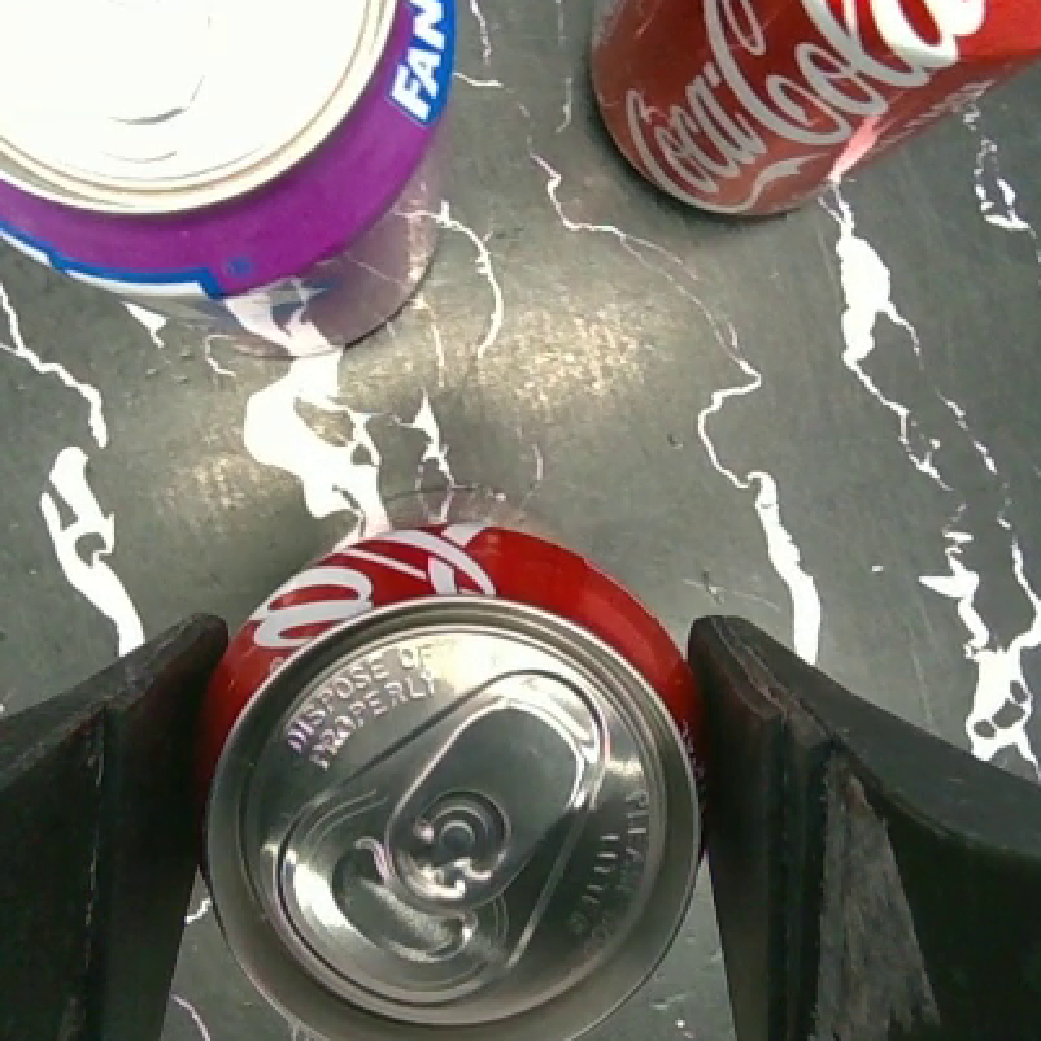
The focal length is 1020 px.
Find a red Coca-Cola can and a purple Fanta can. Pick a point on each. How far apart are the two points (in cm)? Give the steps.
Red Coca-Cola can: pixel (447, 772), depth ≈ 10.8 cm
Purple Fanta can: pixel (183, 89), depth ≈ 10.3 cm
Difference across the image ≈ 7.5 cm
Depth difference = 10.8 - 10.3 = 0.5 cm
Distance = √(difference across the image² + depth difference²) = √(7.5² + 0.5²) = 7.5 cm
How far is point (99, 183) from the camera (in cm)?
10.4
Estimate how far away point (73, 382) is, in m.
0.213
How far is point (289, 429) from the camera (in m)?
0.218
